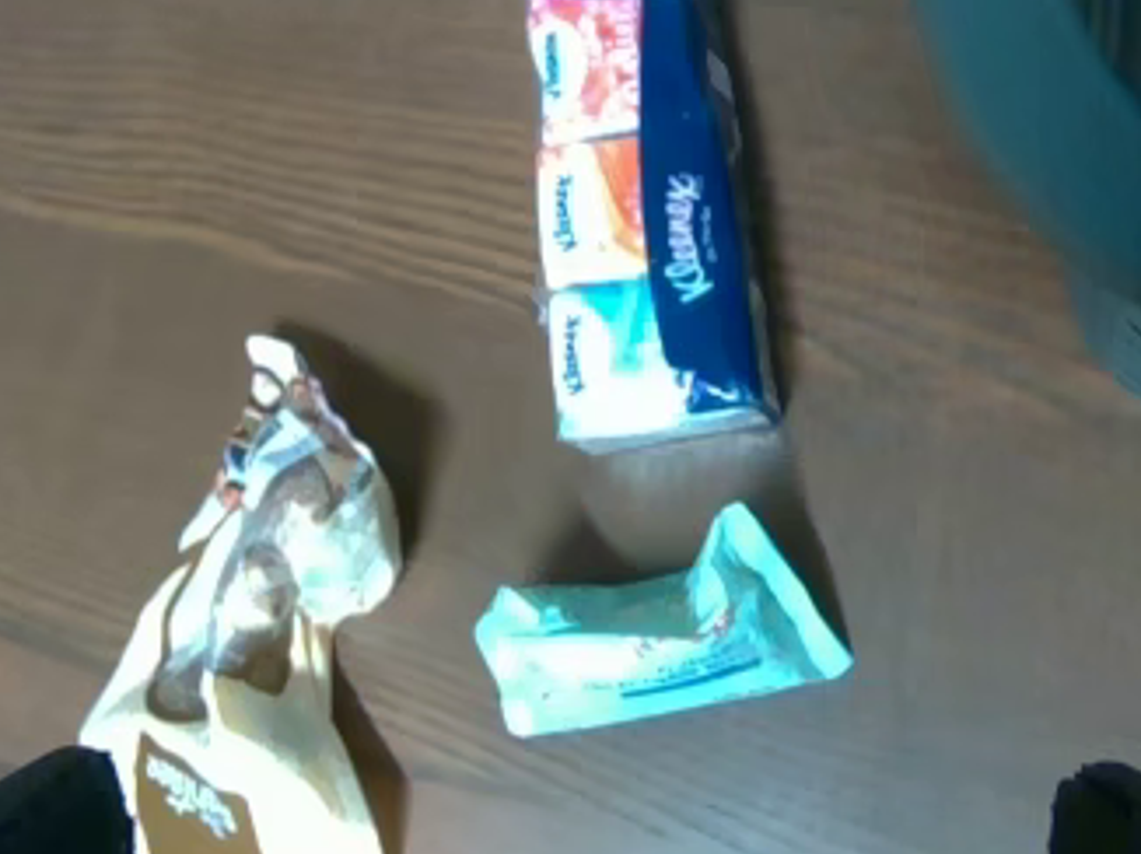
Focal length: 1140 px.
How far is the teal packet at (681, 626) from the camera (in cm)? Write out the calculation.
Physical size ≈ 11.3 cm
Edge pixels: (501, 690), (802, 585)
Size in the image = sqrt((802 - 501)^2 + (690 - 585)^2) = 319 px
Distance = focal length * physical size / size in the image = 1140 * 11.3 / 319 = 40.4 cm
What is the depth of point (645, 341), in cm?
39.1
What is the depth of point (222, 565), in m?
0.45
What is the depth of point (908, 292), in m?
0.43
